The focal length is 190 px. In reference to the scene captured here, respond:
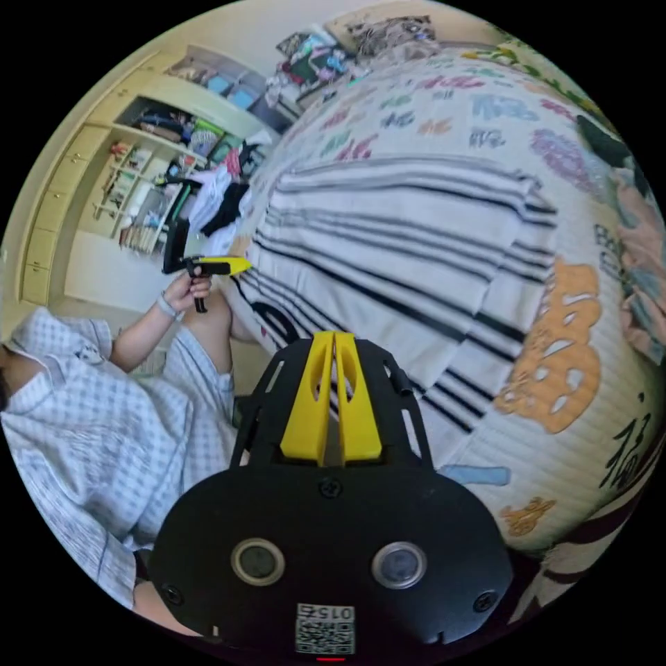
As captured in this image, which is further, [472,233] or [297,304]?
[297,304]

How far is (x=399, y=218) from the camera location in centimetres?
18.8

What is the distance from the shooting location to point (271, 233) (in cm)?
35.9

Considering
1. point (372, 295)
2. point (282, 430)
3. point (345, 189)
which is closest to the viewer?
point (282, 430)

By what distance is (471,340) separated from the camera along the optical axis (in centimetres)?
13.4

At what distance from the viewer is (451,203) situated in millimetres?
153

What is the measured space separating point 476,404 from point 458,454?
43 millimetres

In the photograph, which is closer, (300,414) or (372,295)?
(300,414)

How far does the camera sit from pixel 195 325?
418 millimetres

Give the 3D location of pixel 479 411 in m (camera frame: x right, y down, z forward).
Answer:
(0.112, 0.055, 0.120)

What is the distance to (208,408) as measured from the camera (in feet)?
0.997

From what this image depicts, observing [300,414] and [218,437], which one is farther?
[218,437]

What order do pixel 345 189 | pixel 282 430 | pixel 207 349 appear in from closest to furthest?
pixel 282 430, pixel 345 189, pixel 207 349

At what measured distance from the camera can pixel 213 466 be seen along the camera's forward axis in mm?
213

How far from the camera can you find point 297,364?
93mm

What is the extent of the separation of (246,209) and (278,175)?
0.158 metres

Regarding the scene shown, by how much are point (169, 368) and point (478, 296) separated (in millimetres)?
527

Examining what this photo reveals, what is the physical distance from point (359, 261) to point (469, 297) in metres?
0.124

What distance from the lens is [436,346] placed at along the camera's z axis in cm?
15.0

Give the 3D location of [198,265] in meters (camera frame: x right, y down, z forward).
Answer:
(-0.259, -0.141, 0.306)

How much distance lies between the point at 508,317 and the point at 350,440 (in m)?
0.151

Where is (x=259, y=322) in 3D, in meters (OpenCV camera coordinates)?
(-0.134, -0.030, 0.336)

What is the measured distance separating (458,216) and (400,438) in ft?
0.674
